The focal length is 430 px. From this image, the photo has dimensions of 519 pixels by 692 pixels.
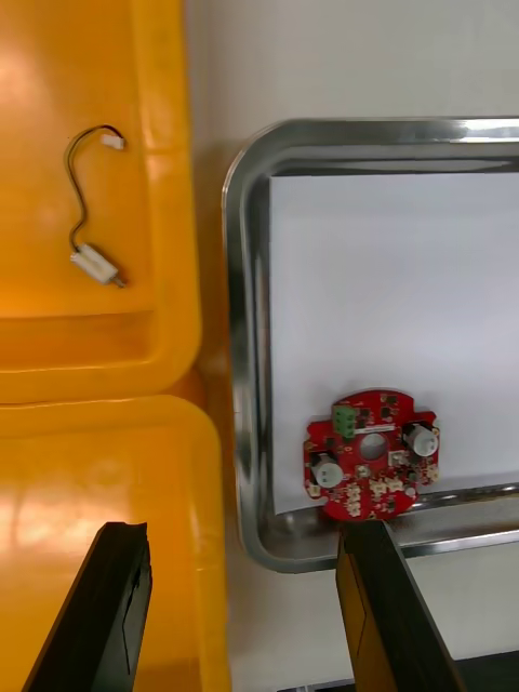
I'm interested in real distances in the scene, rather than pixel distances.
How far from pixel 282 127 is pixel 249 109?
34mm

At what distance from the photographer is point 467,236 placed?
9.56 inches

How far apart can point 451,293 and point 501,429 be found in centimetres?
10.8

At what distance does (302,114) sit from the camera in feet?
0.708

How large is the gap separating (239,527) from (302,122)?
0.219 meters

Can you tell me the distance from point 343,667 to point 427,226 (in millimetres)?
344

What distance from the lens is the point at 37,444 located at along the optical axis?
245 millimetres

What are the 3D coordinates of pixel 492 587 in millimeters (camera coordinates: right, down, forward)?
(195, 202, 337)

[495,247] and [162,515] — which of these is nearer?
[495,247]

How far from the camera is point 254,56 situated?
0.206 metres

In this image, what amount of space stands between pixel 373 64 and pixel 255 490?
23.9cm

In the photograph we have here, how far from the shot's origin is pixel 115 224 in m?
0.217

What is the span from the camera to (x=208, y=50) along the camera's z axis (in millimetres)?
203

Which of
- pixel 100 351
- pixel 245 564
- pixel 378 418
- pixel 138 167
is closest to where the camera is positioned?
pixel 100 351

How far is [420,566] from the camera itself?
319 mm

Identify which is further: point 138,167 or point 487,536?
point 487,536

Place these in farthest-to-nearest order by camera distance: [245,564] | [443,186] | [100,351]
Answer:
[245,564] > [443,186] > [100,351]

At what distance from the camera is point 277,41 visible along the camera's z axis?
0.205 metres

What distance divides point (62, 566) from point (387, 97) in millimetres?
338

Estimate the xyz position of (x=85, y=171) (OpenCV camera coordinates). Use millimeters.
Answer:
(-81, -81, 208)

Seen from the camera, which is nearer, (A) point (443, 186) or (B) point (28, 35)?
(B) point (28, 35)

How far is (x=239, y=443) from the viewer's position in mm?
234

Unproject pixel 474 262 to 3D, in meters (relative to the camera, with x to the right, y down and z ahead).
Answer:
(0.132, -0.043, 0.248)
